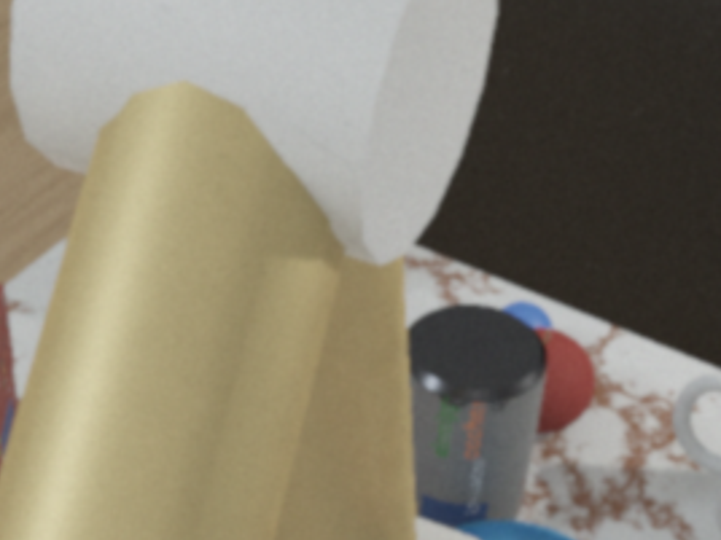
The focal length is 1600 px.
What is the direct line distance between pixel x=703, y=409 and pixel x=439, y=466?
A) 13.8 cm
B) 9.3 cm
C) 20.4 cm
C

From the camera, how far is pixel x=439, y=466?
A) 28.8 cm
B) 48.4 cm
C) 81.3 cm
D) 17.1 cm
C

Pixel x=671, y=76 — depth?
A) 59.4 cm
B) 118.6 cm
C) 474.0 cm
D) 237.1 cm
B

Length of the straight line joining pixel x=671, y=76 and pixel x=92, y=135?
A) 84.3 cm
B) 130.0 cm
A

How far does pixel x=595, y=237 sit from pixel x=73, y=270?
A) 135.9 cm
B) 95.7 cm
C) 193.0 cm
B

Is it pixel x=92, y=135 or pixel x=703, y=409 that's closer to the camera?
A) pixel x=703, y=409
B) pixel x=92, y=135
B

